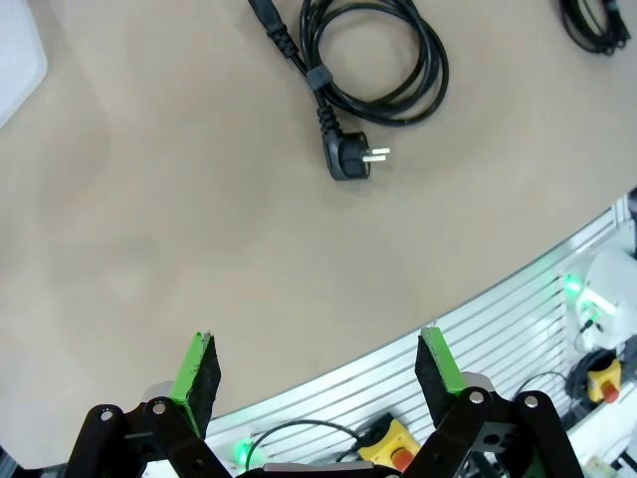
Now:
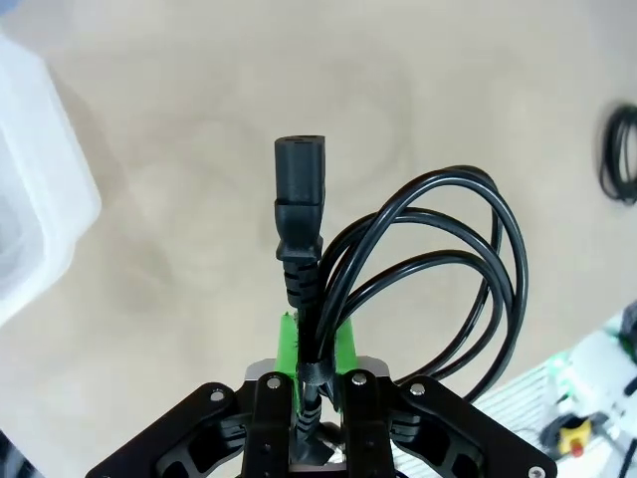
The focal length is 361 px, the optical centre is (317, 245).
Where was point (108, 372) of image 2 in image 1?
[46, 267]
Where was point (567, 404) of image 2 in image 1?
[593, 335]
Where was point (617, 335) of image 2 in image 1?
[633, 254]
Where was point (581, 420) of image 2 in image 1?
[610, 359]
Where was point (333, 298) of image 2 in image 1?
moved
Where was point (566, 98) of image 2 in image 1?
out of view
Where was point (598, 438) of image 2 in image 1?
[630, 384]
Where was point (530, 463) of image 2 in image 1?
on the gripper
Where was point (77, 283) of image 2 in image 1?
[20, 158]
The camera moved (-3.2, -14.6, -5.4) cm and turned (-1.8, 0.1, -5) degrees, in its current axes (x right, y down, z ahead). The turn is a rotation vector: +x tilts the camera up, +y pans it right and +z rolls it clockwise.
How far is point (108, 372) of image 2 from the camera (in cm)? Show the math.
In image 1: (46, 267)
Lens distortion: too large to triangulate
Estimated depth ≈ 32.4 cm
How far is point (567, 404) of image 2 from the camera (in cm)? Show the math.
In image 1: (593, 335)
Lens distortion: too large to triangulate
Estimated depth ≈ 59.9 cm
